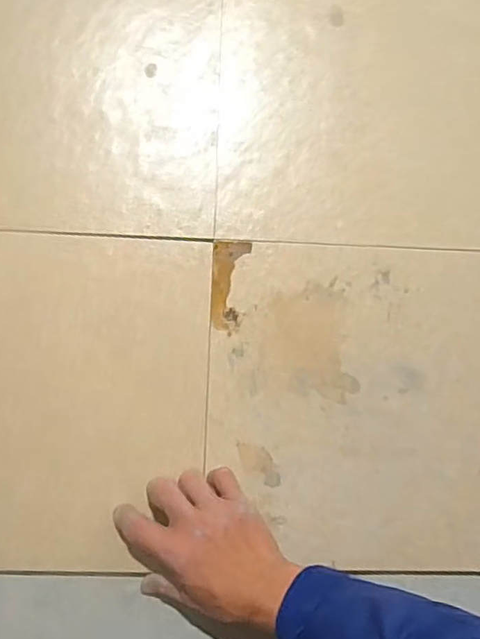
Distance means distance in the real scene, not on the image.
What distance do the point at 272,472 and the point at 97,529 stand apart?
6.46 inches

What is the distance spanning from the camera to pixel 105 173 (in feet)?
1.67

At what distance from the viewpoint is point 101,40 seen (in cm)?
51.5

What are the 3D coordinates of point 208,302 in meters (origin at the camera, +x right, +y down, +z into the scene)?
(-0.029, -0.017, 0.507)

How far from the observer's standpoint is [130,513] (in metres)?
0.46

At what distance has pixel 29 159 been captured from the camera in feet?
1.66

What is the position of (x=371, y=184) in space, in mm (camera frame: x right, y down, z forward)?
(129, -133, 528)

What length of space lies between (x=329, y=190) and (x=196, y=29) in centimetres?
20.8

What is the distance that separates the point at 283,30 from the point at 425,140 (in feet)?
0.59

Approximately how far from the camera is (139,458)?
49.8 centimetres

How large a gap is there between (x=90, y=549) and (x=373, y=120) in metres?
0.48

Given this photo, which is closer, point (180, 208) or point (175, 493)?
point (175, 493)

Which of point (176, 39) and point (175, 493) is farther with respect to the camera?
point (176, 39)

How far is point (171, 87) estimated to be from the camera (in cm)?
52.1

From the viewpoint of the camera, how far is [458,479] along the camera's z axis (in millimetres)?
516

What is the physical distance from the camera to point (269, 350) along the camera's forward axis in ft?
1.67

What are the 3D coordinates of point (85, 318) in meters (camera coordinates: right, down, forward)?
(-0.143, -0.002, 0.501)

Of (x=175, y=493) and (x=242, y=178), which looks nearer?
(x=175, y=493)

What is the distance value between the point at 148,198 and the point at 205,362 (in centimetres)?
16.5

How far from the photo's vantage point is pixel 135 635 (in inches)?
19.53

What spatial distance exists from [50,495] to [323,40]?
1.658 ft
